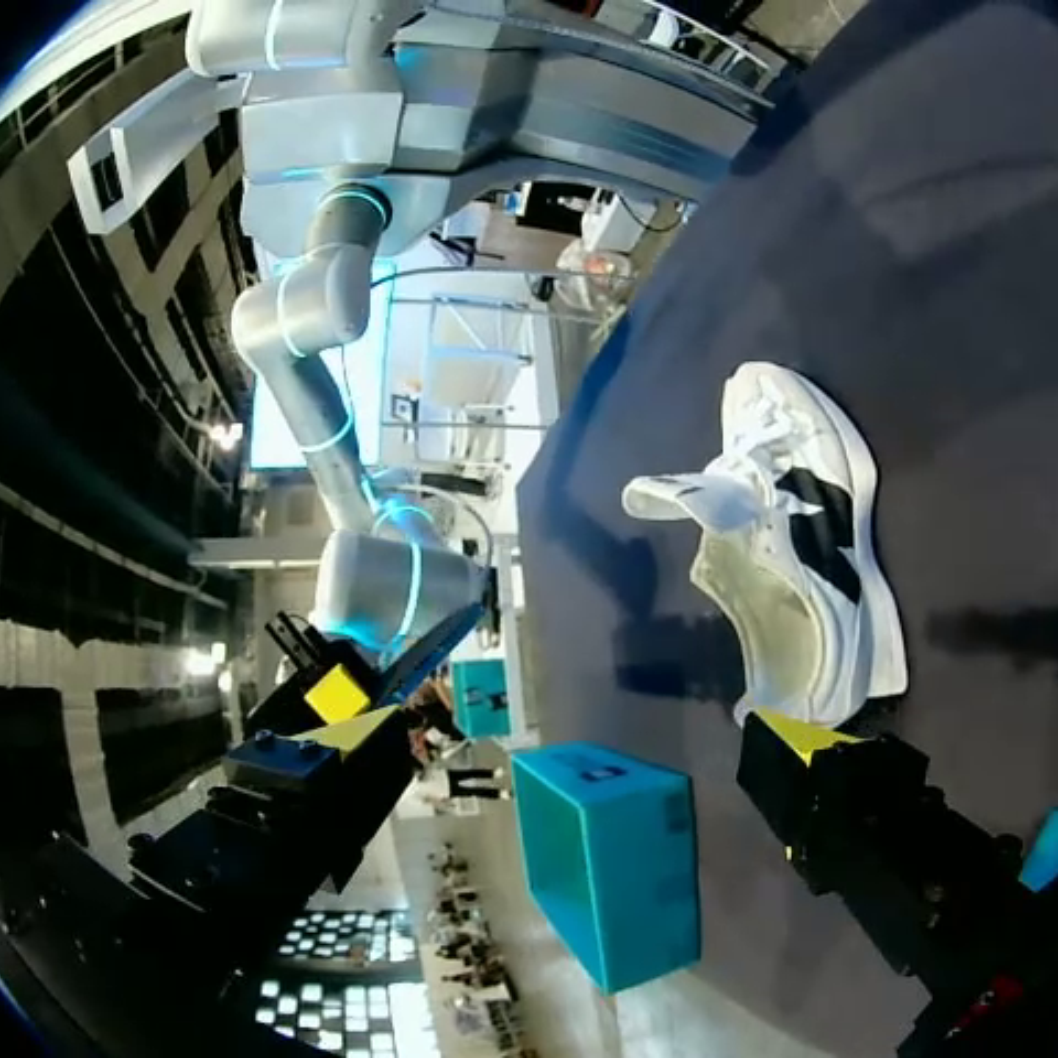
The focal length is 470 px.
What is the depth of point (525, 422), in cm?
334.4
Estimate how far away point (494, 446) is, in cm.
420.5
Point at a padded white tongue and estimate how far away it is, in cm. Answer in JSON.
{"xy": [717, 501], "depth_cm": 25.7}
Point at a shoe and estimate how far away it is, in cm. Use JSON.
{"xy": [785, 501], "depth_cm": 27.9}
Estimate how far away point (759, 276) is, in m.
0.374
